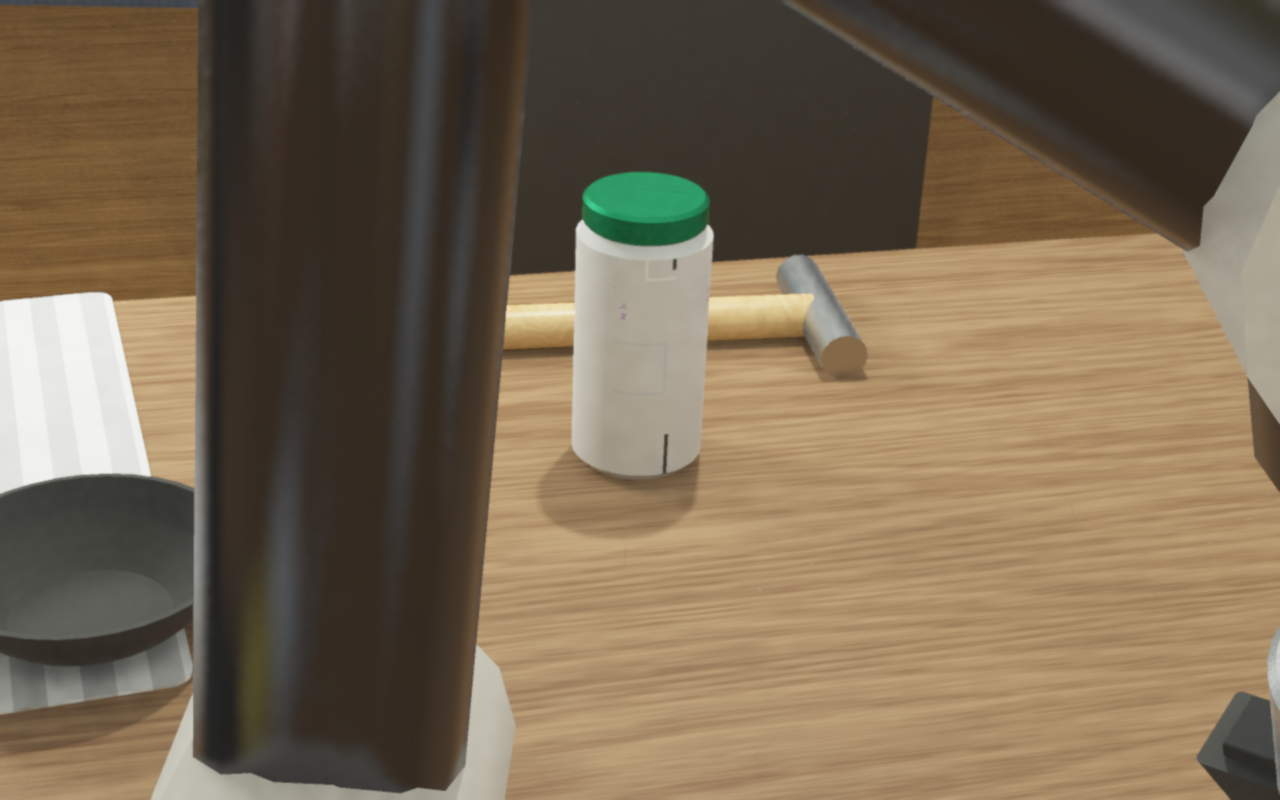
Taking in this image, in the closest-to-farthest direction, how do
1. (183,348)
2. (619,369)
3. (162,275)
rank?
1. (619,369)
2. (183,348)
3. (162,275)

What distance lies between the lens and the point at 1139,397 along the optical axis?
3.569 feet

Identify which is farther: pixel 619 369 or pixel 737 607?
pixel 619 369

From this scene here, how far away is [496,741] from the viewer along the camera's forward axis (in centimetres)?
57.5

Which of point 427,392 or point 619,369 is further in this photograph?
point 619,369

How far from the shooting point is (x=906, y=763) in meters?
0.796

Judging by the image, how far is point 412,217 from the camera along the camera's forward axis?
433 mm

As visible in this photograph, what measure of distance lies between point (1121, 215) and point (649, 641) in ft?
7.513

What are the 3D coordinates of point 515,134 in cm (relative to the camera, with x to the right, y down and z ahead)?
(-2.9, -6.1, 45.1)

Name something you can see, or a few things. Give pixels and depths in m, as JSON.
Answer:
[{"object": "jar", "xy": [641, 324], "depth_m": 0.940}]

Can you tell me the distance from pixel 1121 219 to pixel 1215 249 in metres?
2.689

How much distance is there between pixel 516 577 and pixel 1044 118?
55.3cm

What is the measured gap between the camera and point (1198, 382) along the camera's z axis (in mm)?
1107

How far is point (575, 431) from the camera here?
0.993 metres

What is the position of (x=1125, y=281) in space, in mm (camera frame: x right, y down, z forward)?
(304, -74, 1226)

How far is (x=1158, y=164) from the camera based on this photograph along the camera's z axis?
382 mm

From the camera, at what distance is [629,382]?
3.134 ft

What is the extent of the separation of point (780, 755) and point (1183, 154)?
46.3 cm
